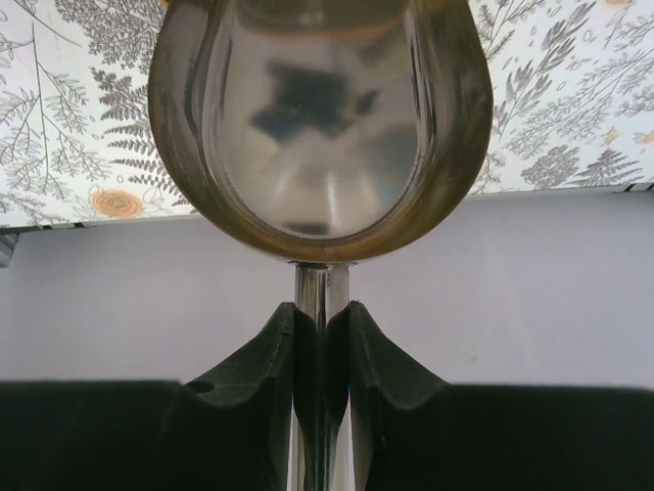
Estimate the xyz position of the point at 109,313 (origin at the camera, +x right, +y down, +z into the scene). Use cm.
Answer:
(-20.6, 6.0, 37.7)

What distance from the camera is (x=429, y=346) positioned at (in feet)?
1.26

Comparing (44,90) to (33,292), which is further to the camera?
(33,292)

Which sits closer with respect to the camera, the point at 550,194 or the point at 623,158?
the point at 623,158

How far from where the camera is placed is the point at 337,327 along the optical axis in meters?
0.12

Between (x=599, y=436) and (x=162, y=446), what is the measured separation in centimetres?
3.4

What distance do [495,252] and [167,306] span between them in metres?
0.34

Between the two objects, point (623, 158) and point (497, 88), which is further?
point (623, 158)

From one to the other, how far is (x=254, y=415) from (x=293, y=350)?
52 mm

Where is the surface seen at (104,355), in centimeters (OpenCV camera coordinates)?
(-20.2, 9.5, 36.0)

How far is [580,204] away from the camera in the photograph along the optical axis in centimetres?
47.2

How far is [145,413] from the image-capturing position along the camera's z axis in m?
0.03

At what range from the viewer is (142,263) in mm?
401

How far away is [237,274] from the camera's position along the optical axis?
40.1cm

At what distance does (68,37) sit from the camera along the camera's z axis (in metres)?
0.22

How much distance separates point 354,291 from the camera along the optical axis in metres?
0.40

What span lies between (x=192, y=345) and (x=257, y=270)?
0.09m

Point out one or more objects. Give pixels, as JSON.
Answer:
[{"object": "shiny metal spoon", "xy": [322, 114]}]
